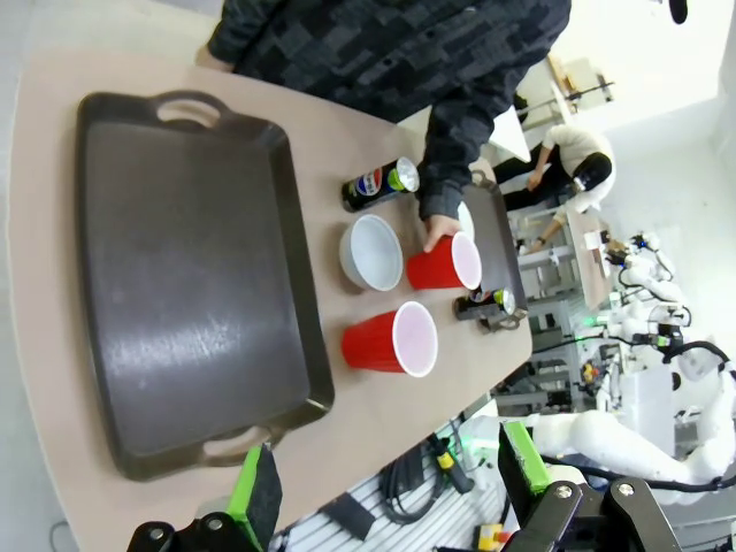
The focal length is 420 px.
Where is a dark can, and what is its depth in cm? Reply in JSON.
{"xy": [395, 178], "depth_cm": 57.0}
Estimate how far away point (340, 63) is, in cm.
61.9
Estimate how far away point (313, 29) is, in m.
0.559
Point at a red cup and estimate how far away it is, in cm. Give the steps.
Position in the image: (412, 345)
Edge pixels: (347, 329), (437, 342)
Apparent size = √((437 - 347)² + (342 - 329)²) = 91 px
Real size ≈ 12.6 cm
Depth = focal length × real size / apparent size = 420 × 12.6 / 91 = 58.2 cm
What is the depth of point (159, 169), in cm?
40.8
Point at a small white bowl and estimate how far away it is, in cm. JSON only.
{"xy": [372, 259], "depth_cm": 65.1}
